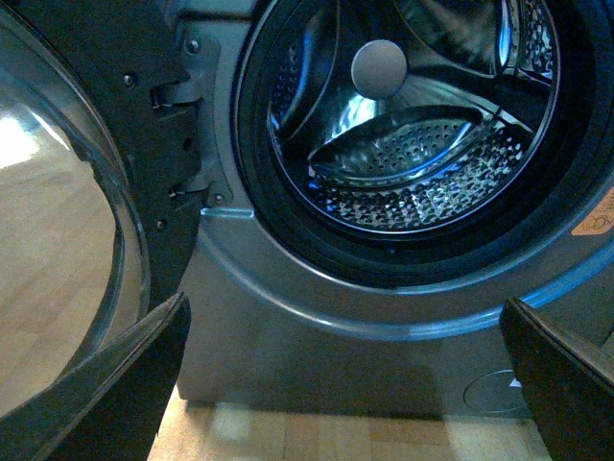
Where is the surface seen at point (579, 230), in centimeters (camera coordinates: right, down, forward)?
(28.7, -0.5, 39.9)

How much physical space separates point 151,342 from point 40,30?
0.207 meters

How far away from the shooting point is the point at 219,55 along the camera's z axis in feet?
1.048

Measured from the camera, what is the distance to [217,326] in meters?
0.495

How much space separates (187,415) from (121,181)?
49.1 centimetres

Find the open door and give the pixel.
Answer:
(67, 241)

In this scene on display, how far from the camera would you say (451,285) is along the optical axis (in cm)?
45.2

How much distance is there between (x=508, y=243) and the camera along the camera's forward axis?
1.411 ft

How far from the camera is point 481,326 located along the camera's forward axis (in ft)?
1.544

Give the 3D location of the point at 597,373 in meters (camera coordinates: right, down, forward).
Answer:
(0.053, 0.025, 0.069)

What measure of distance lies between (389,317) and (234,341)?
20.6 cm

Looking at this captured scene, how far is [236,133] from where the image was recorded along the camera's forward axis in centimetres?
35.9

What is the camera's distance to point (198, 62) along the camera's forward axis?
0.321m

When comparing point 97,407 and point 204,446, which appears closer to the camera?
point 97,407

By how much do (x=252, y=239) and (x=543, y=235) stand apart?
31.6cm

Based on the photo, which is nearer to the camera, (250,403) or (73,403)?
(73,403)

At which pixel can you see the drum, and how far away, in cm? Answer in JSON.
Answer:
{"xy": [413, 163], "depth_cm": 82.2}

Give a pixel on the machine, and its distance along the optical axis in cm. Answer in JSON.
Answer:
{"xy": [317, 356], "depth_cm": 52.0}

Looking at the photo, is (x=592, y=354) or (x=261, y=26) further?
(x=261, y=26)

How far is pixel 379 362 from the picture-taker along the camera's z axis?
0.519m
